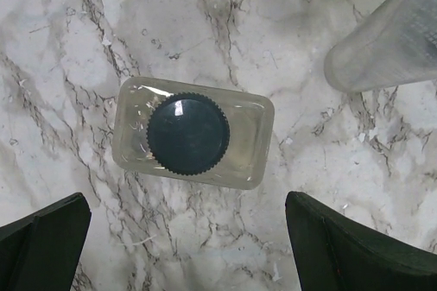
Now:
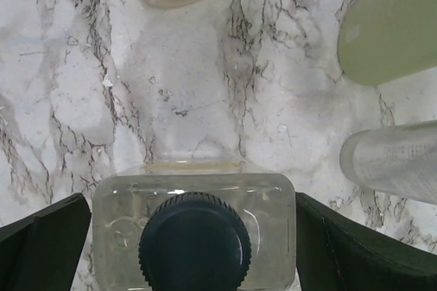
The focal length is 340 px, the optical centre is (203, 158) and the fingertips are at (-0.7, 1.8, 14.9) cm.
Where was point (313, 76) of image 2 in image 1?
[288, 0]
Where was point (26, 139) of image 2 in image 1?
[48, 104]
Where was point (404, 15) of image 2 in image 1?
out of view
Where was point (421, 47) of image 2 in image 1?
out of view
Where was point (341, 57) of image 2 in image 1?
out of view
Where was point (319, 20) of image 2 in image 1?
out of view
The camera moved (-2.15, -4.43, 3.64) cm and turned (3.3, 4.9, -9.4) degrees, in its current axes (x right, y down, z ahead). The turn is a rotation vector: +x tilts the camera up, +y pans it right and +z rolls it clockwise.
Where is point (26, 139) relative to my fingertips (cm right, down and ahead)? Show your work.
Same point in image 1: (48, 104)
Lens distortion: small
Without the rotation = (48, 104) rotated by (-3.3, -4.9, 9.4) degrees = (23, 94)
Disparity in y = 94 − 139 = -45 px
Pixels from centre = 94 − 158 = -64 px
Depth = (focal length × move down − pixels from centre × move ahead) ÷ disparity = (340 × (-4.43) − (-64) × 3.64) ÷ (-45) = (-1506.2 − (-232.96)) ÷ (-45) = -1273.24 ÷ (-45) = 28.3 cm
Right of the camera ≈ -14.9 cm
Down from the camera ≈ -1.6 cm
Offset = (right, down, depth) − fingertips = (-14.9, -1.6, 28.3) − (-0.7, 1.8, 14.9) = (-14.2, -3.4, 13.4) cm
Would the fingertips close on that exact spot? no
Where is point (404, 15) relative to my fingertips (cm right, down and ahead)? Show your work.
Same point in image 1: out of view, so can't triangulate
Estimated depth ≈ 19.1 cm
Right of the camera ≈ 11.5 cm
Down from the camera ≈ -8.1 cm
Offset = (right, down, depth) − fingertips = (11.5, -8.1, 19.1) − (-0.7, 1.8, 14.9) = (12.2, -9.9, 4.2) cm
Would the fingertips close on that exact spot? no
